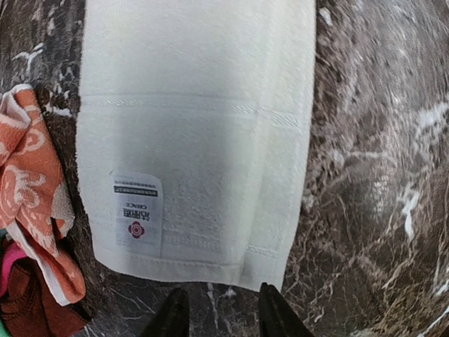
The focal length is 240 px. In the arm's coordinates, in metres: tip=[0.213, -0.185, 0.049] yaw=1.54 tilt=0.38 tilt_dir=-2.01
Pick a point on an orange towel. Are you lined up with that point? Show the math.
Orange towel: pixel (36, 212)
Where the gripper would land: (247, 248)
Offset right in the image ~ -0.152 m
Offset up in the image ~ 0.010 m
Image right, in the arm's axes = (cos(yaw), sin(yaw)) = (cos(1.54), sin(1.54)) = (0.031, 1.000)
Image up, in the arm's axes = (-sin(yaw), cos(yaw)) = (-1.000, 0.031)
Move = offset right * image right + offset up * image up = -0.152 * (0.031, 1.000) + 0.010 * (-1.000, 0.031) = (-0.015, -0.152) m
New position = tip + move = (0.213, -0.185) + (-0.015, -0.152) = (0.198, -0.337) m
Length of the move = sqrt((-0.015)**2 + (-0.152)**2) = 0.153 m
Lined up (within 0.02 m)? 0.153 >= 0.02, so no
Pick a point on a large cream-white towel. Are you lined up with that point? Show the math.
Large cream-white towel: pixel (197, 88)
Where the gripper would land: (247, 248)
Offset right in the image ~ -0.025 m
Offset up in the image ~ 0.085 m
Image right, in the arm's axes = (cos(yaw), sin(yaw)) = (cos(1.54), sin(1.54)) = (0.031, 1.000)
Image up, in the arm's axes = (-sin(yaw), cos(yaw)) = (-1.000, 0.031)
Move = offset right * image right + offset up * image up = -0.025 * (0.031, 1.000) + 0.085 * (-1.000, 0.031) = (-0.086, -0.022) m
New position = tip + move = (0.213, -0.185) + (-0.086, -0.022) = (0.127, -0.207) m
Length of the move = sqrt((-0.086)**2 + (-0.022)**2) = 0.089 m
Lined up (within 0.02 m)? 0.089 >= 0.02, so no
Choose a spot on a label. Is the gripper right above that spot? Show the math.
Label: pixel (137, 191)
Where the gripper would land: (247, 248)
Offset right in the image ~ -0.061 m
Offset up in the image ~ 0.031 m
Image right, in the arm's axes = (cos(yaw), sin(yaw)) = (cos(1.54), sin(1.54)) = (0.031, 1.000)
Image up, in the arm's axes = (-sin(yaw), cos(yaw)) = (-1.000, 0.031)
Move = offset right * image right + offset up * image up = -0.061 * (0.031, 1.000) + 0.031 * (-1.000, 0.031) = (-0.033, -0.060) m
New position = tip + move = (0.213, -0.185) + (-0.033, -0.060) = (0.180, -0.245) m
Length of the move = sqrt((-0.033)**2 + (-0.060)**2) = 0.068 m
Lined up (within 0.02 m)? 0.068 >= 0.02, so no
